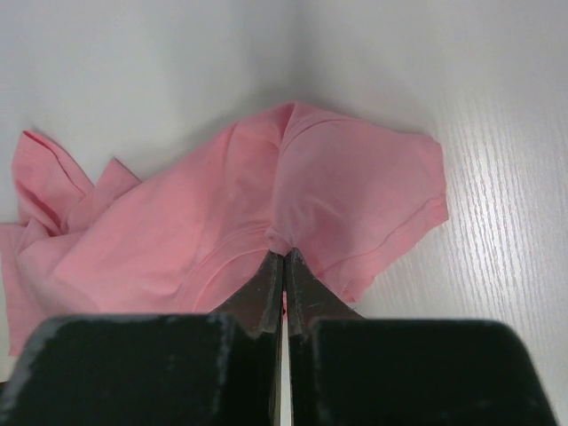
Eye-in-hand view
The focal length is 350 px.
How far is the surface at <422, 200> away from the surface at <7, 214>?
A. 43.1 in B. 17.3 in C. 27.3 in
B
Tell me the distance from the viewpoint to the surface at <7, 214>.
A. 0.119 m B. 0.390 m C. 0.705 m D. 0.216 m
B
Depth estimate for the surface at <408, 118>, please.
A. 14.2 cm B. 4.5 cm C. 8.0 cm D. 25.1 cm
D
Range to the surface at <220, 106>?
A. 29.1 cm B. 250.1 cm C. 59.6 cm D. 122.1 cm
A
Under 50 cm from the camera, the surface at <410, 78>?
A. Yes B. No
A
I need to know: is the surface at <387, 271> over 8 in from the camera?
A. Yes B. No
A
